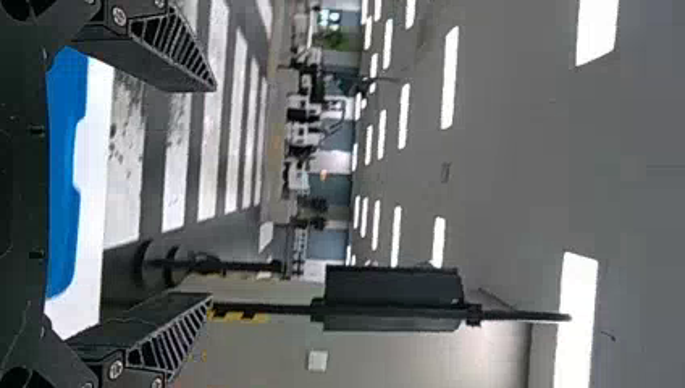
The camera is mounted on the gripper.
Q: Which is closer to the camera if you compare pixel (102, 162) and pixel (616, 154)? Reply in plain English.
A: Pixel (102, 162) is closer to the camera.
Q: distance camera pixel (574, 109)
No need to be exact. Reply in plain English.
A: Around 2.2 metres.
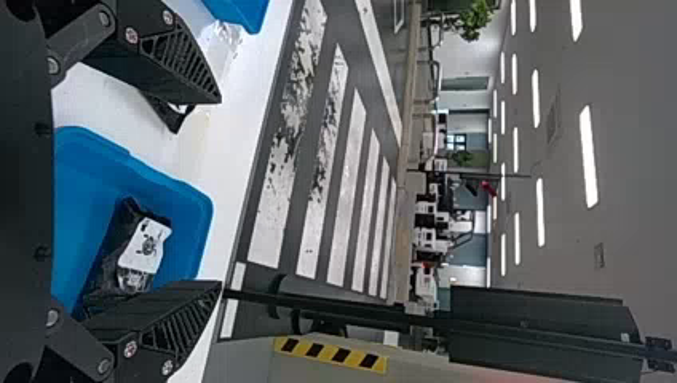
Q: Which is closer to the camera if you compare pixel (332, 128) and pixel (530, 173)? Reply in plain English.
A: Pixel (332, 128) is closer to the camera.
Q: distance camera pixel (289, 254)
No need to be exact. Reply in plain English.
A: Around 2.6 metres.
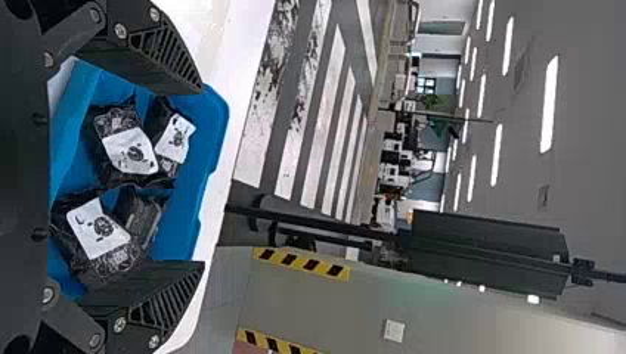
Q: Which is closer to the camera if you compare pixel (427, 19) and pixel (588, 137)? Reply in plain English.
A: Pixel (588, 137) is closer to the camera.
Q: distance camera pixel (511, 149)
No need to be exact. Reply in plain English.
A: Around 5.6 metres.
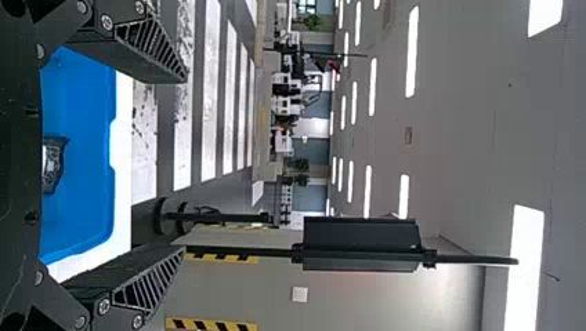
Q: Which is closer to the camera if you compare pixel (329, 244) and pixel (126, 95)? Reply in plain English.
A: Pixel (126, 95) is closer to the camera.
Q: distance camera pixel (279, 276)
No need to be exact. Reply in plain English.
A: Around 2.5 metres.
